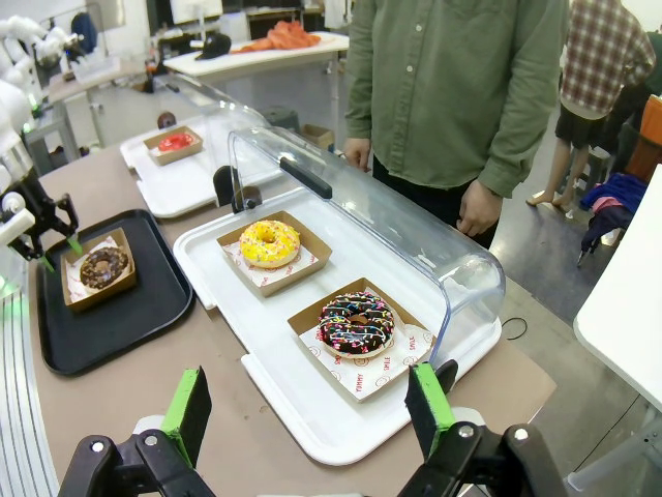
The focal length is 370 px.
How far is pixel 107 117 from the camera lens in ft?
9.700

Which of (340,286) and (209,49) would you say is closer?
(340,286)

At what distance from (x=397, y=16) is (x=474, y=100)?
0.196 meters

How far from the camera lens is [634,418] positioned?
0.958 metres

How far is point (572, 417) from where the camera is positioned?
40.06 inches

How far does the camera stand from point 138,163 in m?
0.866

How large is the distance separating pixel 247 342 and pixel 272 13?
2997mm

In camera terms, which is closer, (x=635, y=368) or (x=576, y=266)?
(x=635, y=368)

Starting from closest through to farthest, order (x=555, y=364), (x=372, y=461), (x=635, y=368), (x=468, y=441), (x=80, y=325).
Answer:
(x=468, y=441)
(x=372, y=461)
(x=635, y=368)
(x=80, y=325)
(x=555, y=364)

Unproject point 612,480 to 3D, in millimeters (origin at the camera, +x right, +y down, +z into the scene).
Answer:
(912, 729, 798)

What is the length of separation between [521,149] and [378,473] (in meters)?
0.496

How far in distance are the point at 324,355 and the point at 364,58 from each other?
0.570 meters

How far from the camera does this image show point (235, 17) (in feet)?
7.269

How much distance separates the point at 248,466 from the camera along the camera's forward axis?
34.8cm

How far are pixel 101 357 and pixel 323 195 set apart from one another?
1.217 ft

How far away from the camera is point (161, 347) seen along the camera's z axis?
46.3 cm

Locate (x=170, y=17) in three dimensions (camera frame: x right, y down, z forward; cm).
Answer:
(-185.4, -274.0, 340.2)

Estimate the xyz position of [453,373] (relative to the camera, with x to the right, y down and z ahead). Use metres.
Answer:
(0.136, 0.131, 0.391)

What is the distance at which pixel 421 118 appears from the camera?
60.0 cm

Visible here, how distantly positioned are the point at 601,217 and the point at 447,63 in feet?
4.285

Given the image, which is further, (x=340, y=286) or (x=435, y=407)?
(x=340, y=286)

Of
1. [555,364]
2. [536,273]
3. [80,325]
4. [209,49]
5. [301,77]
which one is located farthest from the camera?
[301,77]

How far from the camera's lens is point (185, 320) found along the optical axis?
49.8cm
